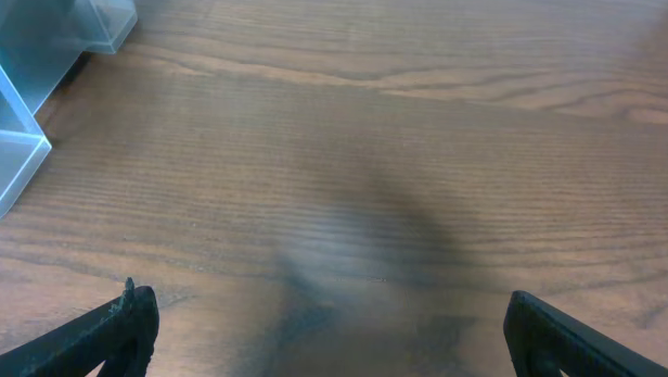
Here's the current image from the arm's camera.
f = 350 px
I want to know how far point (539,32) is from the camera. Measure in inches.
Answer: Looks like 14.9in.
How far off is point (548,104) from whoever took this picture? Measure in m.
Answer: 0.312m or so.
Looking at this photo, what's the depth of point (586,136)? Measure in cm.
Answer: Estimated at 29.3cm.
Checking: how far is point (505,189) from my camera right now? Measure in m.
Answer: Its depth is about 0.254m.
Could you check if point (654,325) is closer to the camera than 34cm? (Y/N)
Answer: Y.
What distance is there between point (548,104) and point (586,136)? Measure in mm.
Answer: ~41mm
